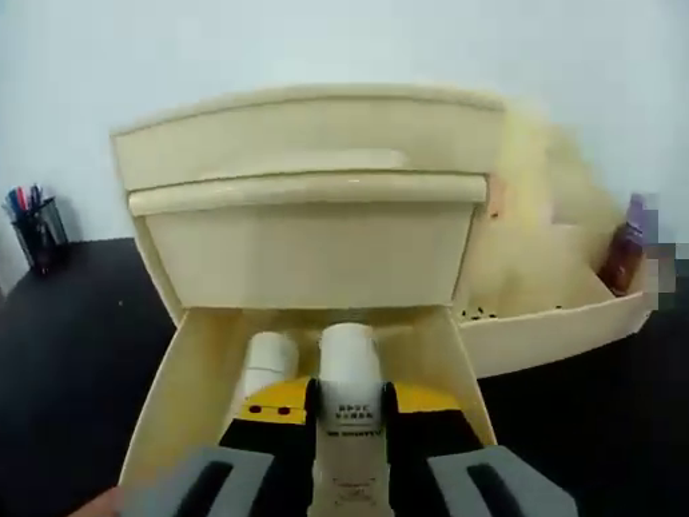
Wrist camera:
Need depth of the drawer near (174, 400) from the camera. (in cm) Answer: 9
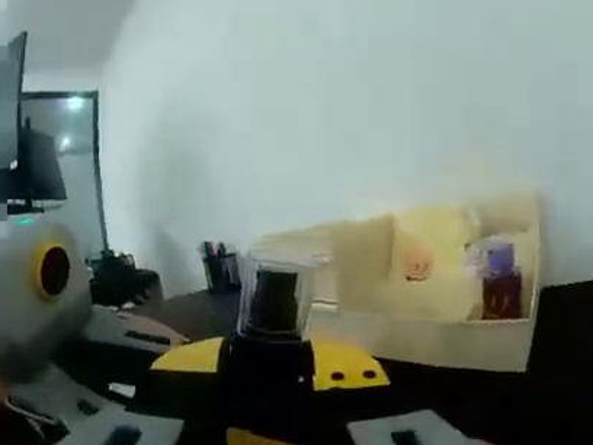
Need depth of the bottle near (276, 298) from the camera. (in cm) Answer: 11
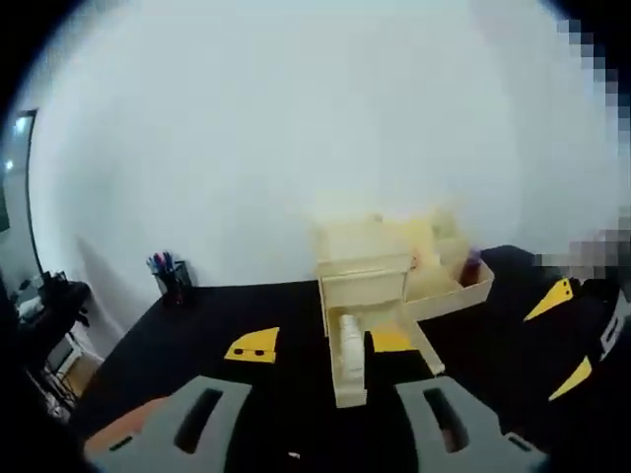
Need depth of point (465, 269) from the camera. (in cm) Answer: 34
